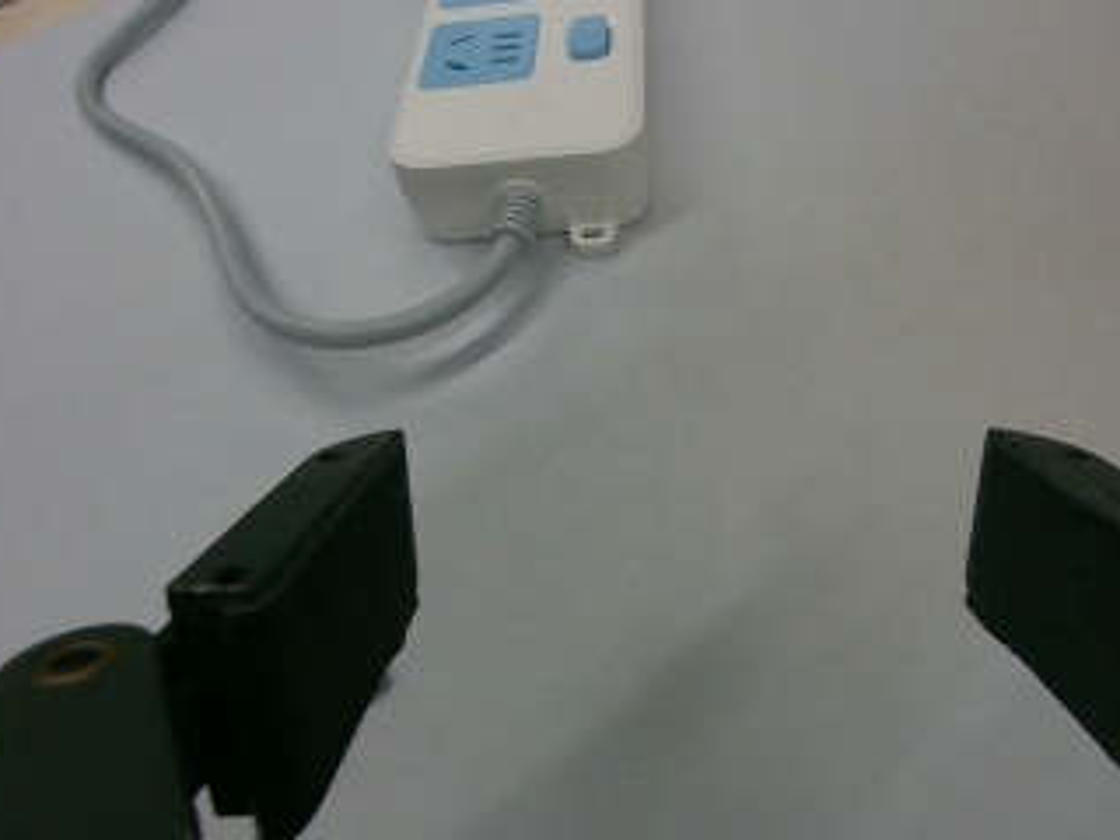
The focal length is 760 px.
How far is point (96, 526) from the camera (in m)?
0.186
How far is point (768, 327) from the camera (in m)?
0.198
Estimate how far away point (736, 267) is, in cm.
21.0
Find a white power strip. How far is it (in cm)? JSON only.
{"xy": [523, 92], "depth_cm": 21.3}
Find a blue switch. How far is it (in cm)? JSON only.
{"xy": [593, 50], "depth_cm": 21.7}
